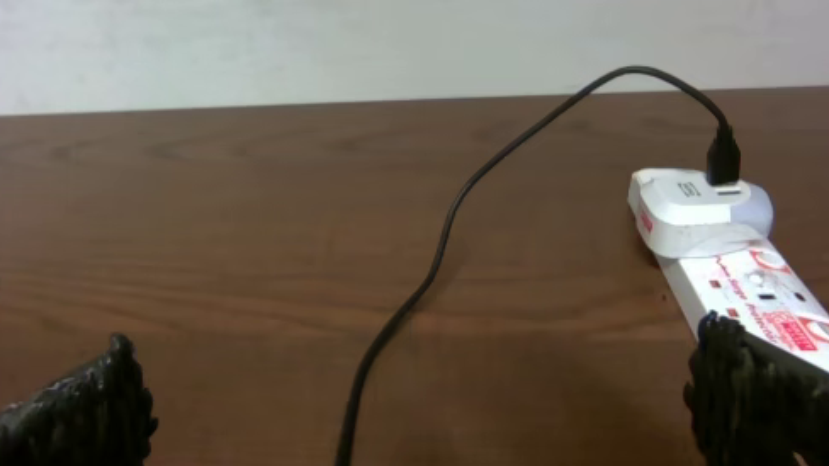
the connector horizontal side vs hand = right
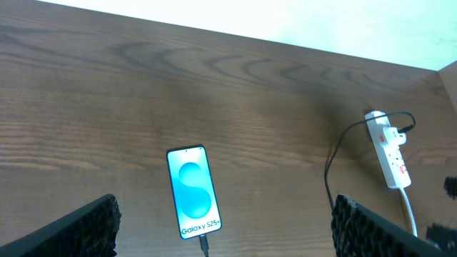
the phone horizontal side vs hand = left
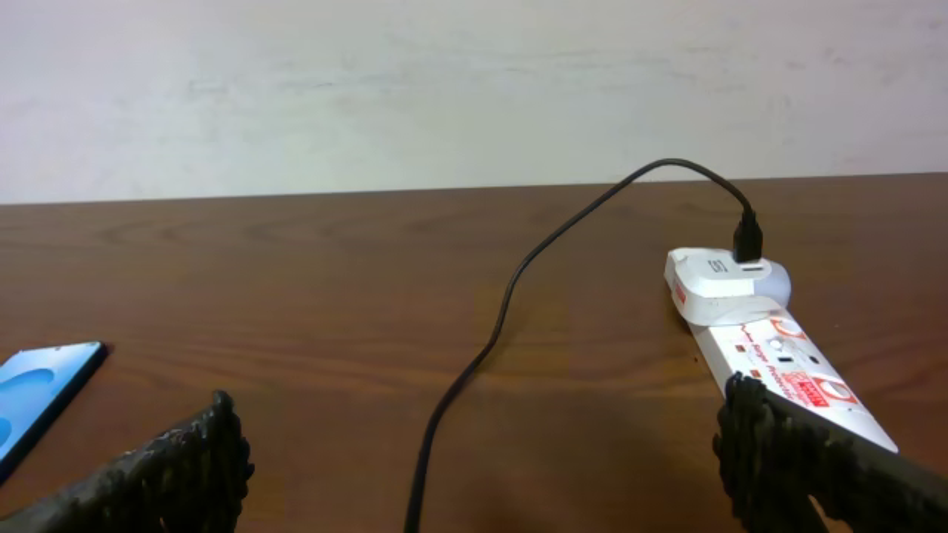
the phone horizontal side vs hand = left
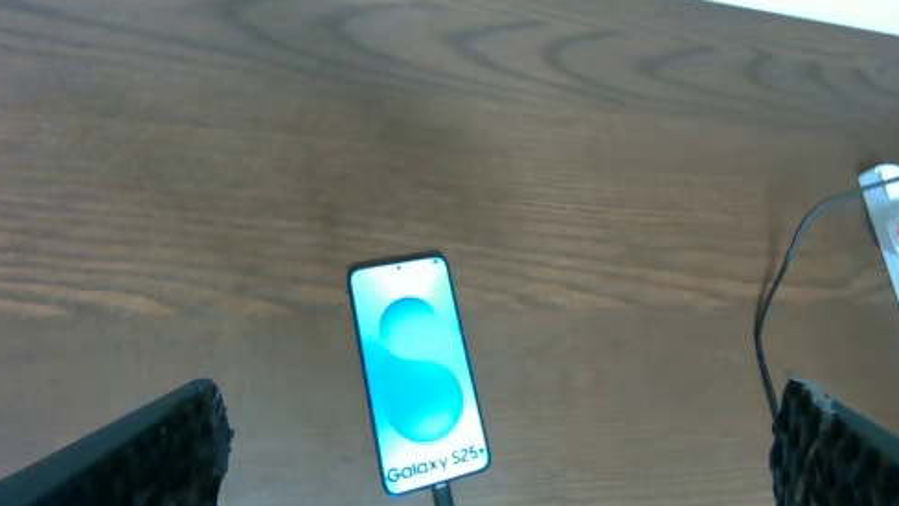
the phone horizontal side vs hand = left
